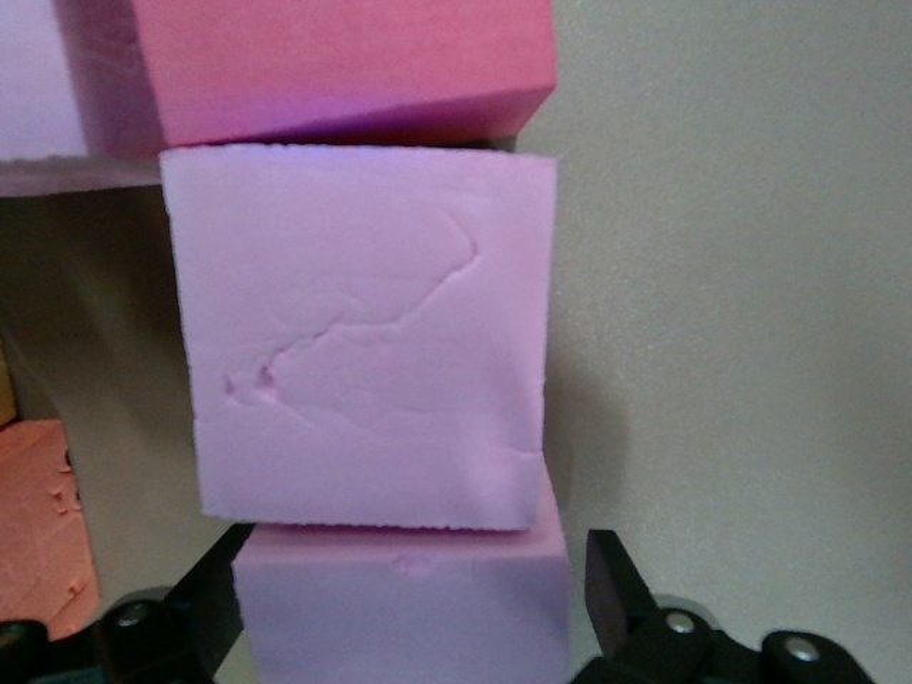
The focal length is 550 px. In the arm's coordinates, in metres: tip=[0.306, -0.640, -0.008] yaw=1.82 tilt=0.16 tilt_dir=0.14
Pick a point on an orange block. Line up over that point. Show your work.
Orange block: pixel (49, 584)
Where the gripper would land: (425, 556)
Gap right in the image ≈ -0.100 m
Gap up in the image ≈ 0.005 m (measured in the arm's xy plane; from this camera angle, the point appears below the landing spot)
Image right, in the arm's axes = (cos(yaw), sin(yaw)) = (cos(1.82), sin(1.82)) = (-0.247, 0.969)
Image up, in the arm's axes = (-sin(yaw), cos(yaw)) = (-0.969, -0.247)
Move = gap right × image right + gap up × image up = -0.100 × (-0.247, 0.969) + 0.005 × (-0.969, -0.247) = (0.020, -0.098) m
Goal = tip + move = (0.306, -0.640) + (0.020, -0.098) = (0.326, -0.738) m
Distance to move = √(0.020² + (-0.098)²) = 0.100 m
Lined up before moving (within 0.02 m)? 0.100 ≥ 0.02, so no
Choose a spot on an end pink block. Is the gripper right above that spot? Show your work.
End pink block: pixel (344, 606)
Where the gripper would land: (425, 556)
Gap right in the image ≈ -0.010 m
Gap up in the image ≈ 0.031 m (measured in the arm's xy plane; from this camera angle, the point appears below the landing spot)
Image right, in the arm's axes = (cos(yaw), sin(yaw)) = (cos(1.82), sin(1.82)) = (-0.247, 0.969)
Image up, in the arm's axes = (-sin(yaw), cos(yaw)) = (-0.969, -0.247)
Move = gap right × image right + gap up × image up = -0.010 × (-0.247, 0.969) + 0.031 × (-0.969, -0.247) = (-0.028, -0.017) m
Goal = tip + move = (0.306, -0.640) + (-0.028, -0.017) = (0.278, -0.657) m
Distance to move = √((-0.028)² + (-0.017)²) = 0.033 m
Lined up (within 0.02 m)? 0.033 ≥ 0.02, so no
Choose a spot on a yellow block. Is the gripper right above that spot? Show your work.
Yellow block: pixel (7, 402)
Where the gripper would land: (425, 556)
Gap right in the image ≈ -0.113 m
Gap up in the image ≈ 0.051 m
Image right, in the arm's axes = (cos(yaw), sin(yaw)) = (cos(1.82), sin(1.82)) = (-0.247, 0.969)
Image up, in the arm's axes = (-sin(yaw), cos(yaw)) = (-0.969, -0.247)
Move = gap right × image right + gap up × image up = -0.113 × (-0.247, 0.969) + 0.051 × (-0.969, -0.247) = (-0.022, -0.122) m
Goal = tip + move = (0.306, -0.640) + (-0.022, -0.122) = (0.284, -0.762) m
Distance to move = √((-0.022)² + (-0.122)²) = 0.124 m
Lined up (within 0.02 m)? 0.124 ≥ 0.02, so no
